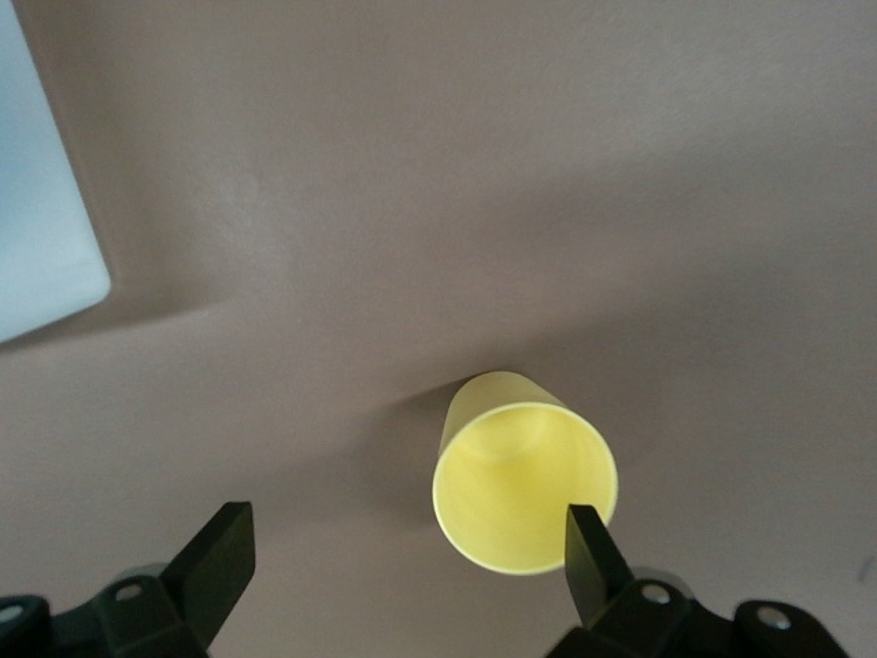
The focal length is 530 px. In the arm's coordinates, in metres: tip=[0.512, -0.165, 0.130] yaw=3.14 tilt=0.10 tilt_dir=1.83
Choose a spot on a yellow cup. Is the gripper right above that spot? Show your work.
Yellow cup: pixel (518, 458)
Spot straight below the gripper: (418, 404)
Error right in the picture ≈ 0.055 m
Error up in the picture ≈ -0.031 m
Picture right, in the arm's axes = (cos(yaw), sin(yaw)) = (cos(3.14), sin(3.14)) = (-1.000, 0.002)
Picture up, in the arm's axes = (-sin(yaw), cos(yaw)) = (-0.002, -1.000)
Move = error right × picture right + error up × picture up = 0.055 × (-1.000, 0.002) + (-0.031) × (-0.002, -1.000) = (-0.055, 0.031) m
New position = tip + move = (0.512, -0.165) + (-0.055, 0.031) = (0.457, -0.134) m
Distance to move = √((-0.055)² + 0.031²) = 0.063 m
Lined up (within 0.02 m)? 0.063 ≥ 0.02, so no
